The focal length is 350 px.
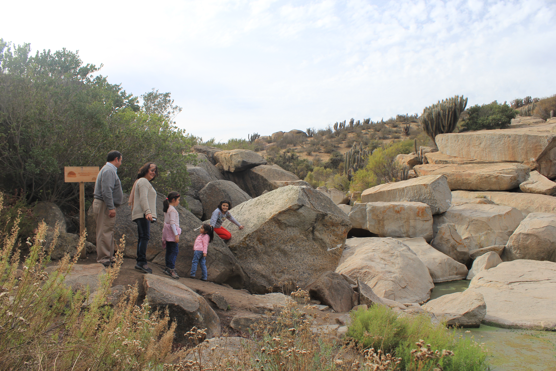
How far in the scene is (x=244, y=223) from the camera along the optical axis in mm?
7609

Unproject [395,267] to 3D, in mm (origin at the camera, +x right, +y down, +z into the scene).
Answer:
(2556, 1785, 7699)

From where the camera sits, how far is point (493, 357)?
14.1 feet

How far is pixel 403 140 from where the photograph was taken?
29.1 m

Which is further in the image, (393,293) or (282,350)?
(393,293)

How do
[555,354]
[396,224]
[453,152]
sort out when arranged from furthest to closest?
[453,152]
[396,224]
[555,354]

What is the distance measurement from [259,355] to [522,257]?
31.6ft

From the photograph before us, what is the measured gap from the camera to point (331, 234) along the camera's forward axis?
7625mm

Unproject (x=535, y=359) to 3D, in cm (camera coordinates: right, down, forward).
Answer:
(310, 209, 425)

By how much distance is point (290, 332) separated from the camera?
246 centimetres

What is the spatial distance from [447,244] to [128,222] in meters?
8.50

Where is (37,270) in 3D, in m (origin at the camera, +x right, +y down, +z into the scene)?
(-1.76, 0.62, 2.59)

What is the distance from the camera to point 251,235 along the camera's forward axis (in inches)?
284

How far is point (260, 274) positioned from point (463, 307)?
11.7 feet

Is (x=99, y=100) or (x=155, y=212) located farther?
(x=99, y=100)

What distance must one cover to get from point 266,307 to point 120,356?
3.15 meters

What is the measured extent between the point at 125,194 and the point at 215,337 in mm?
4919

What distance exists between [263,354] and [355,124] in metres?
39.8

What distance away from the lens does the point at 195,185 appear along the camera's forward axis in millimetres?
13438

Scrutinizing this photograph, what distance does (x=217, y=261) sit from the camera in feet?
20.9

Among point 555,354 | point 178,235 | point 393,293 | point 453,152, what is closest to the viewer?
point 555,354

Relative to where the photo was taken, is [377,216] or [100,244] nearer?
[100,244]

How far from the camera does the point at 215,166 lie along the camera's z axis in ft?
57.6
